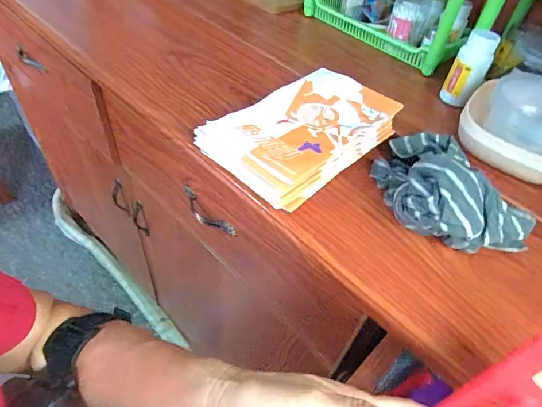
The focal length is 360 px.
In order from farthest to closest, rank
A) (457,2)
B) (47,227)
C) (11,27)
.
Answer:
(47,227)
(11,27)
(457,2)

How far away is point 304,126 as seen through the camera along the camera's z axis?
0.406m

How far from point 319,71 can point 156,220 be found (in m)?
0.402

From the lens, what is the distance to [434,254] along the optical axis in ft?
1.112

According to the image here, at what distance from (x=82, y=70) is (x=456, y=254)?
556 mm

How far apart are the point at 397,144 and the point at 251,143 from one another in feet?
0.576

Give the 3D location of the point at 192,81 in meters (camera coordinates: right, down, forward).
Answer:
(-0.106, -0.166, 0.518)

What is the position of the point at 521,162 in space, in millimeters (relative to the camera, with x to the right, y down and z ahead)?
(274, -45, 379)

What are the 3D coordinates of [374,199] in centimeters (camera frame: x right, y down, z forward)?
(11.2, -0.4, 38.2)

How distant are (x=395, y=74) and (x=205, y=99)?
301mm

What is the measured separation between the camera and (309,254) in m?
0.340

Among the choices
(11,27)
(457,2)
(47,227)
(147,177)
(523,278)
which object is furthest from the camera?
(47,227)

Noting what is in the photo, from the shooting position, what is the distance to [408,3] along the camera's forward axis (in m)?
0.544

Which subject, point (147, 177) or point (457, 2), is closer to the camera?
point (457, 2)

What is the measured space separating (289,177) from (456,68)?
31.9 centimetres

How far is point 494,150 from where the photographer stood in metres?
0.392

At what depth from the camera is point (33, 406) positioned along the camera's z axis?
275mm

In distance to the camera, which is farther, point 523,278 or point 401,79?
point 401,79

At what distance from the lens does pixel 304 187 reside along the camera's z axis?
0.366 m

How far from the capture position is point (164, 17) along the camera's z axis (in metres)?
0.651

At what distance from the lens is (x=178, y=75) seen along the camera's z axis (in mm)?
527

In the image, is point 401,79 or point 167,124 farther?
point 401,79

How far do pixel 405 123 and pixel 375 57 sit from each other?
0.591 feet
